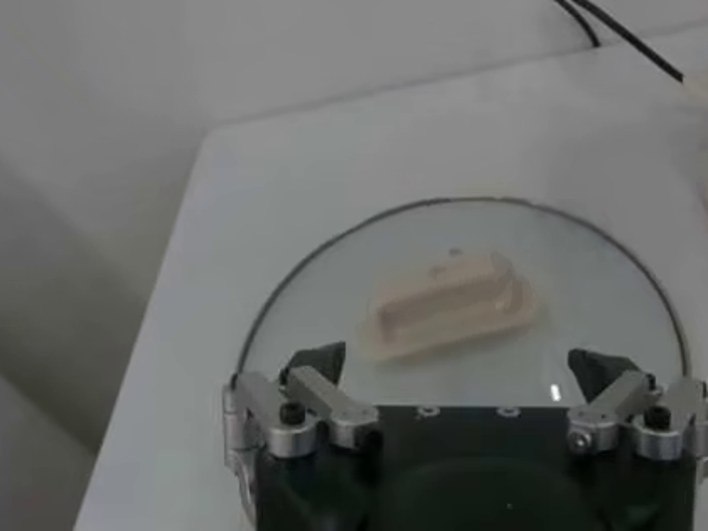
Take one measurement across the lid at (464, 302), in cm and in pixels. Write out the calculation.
Physical span: about 27.0 cm
Edge pixels: (268, 302), (666, 302)
Span in the image = 666 - 268 = 398 px
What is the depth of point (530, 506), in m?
0.127
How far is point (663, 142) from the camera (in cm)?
47.4
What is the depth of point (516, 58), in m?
0.617
